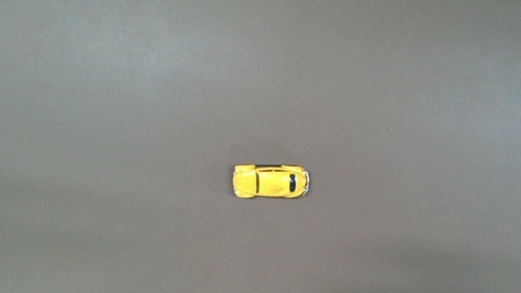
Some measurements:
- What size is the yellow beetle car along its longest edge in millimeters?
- 108 mm
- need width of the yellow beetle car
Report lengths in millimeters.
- 44 mm
